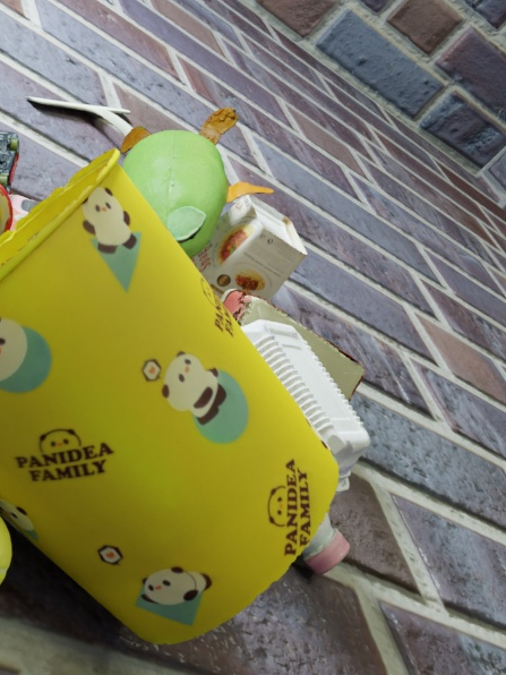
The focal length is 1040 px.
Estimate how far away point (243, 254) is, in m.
1.157
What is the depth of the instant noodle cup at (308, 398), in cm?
94.2
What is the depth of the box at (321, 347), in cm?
109.6
